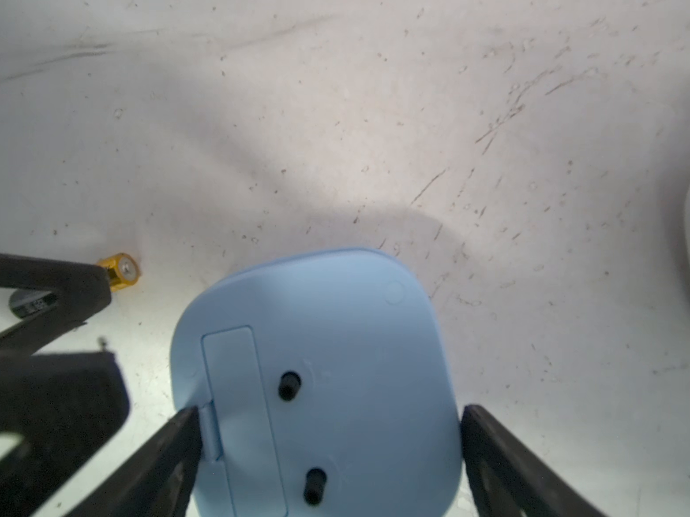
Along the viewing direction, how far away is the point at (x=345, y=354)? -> 0.094 m
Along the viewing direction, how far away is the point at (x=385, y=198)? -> 0.131 m
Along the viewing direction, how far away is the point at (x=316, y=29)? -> 0.129 m
